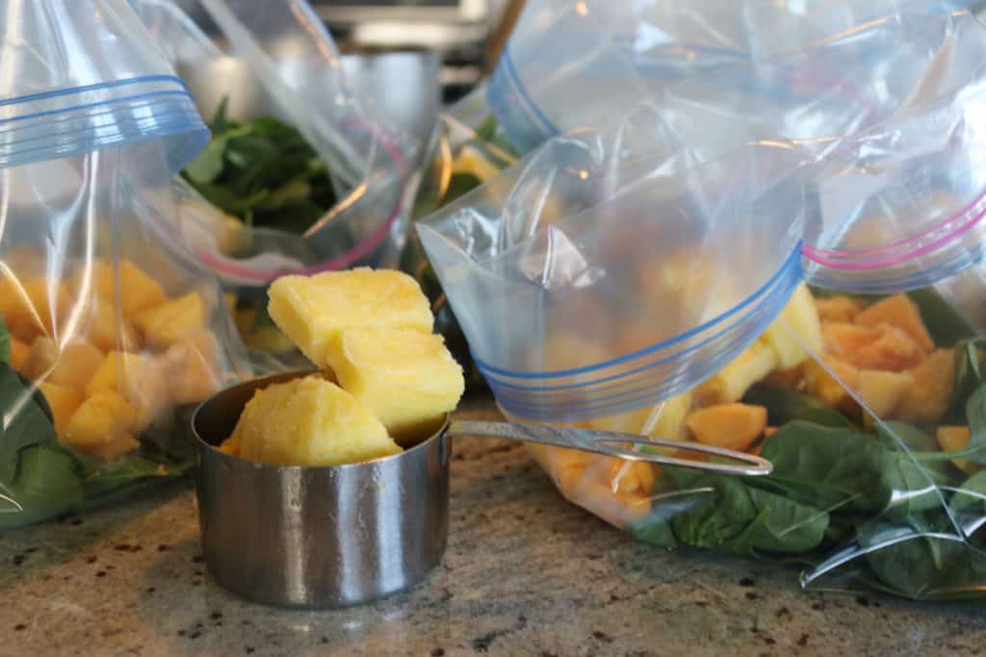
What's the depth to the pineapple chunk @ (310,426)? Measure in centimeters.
45.2
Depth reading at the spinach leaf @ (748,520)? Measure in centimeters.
49.3
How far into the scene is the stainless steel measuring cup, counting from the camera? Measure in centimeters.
45.7
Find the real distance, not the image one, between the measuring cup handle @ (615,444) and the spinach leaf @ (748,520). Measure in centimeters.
4.8
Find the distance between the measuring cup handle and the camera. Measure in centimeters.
50.0
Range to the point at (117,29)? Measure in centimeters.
49.2
